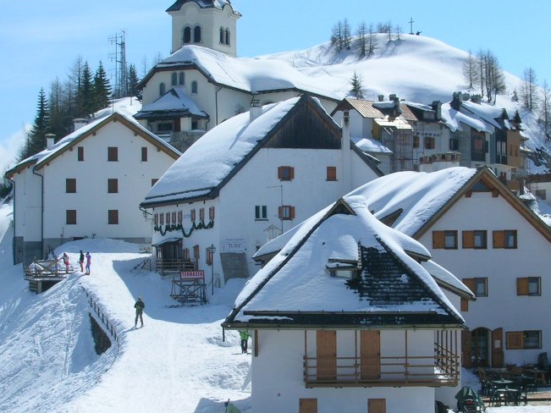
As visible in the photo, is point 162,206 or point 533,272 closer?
point 533,272

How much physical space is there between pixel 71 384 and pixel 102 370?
147 centimetres

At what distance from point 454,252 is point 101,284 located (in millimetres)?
19207

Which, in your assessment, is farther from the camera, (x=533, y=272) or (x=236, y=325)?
(x=533, y=272)

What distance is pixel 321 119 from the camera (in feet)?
183

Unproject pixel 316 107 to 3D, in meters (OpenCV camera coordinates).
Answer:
(2.33, -5.52, 55.68)

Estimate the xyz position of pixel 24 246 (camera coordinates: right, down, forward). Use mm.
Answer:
(-15925, 2568, 64250)

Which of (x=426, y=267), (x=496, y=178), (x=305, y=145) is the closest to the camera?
(x=426, y=267)

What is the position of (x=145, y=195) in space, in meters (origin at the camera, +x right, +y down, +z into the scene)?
(-8.39, -0.68, 64.70)

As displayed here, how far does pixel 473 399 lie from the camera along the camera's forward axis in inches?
1147

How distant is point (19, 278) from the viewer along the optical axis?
6119 cm

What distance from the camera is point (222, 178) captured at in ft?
171

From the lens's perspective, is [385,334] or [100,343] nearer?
[385,334]

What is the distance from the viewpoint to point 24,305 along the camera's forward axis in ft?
176

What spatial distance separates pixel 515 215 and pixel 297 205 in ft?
54.4

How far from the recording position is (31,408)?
36610mm

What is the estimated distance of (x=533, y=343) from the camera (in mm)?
39556

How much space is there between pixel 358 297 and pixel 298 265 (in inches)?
81.1

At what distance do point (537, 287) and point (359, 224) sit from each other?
45.2ft

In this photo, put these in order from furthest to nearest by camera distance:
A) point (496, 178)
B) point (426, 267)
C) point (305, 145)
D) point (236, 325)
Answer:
1. point (305, 145)
2. point (496, 178)
3. point (426, 267)
4. point (236, 325)

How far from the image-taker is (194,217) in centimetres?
5473

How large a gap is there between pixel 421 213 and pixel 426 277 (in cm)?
1177

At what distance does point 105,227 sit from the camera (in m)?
64.4
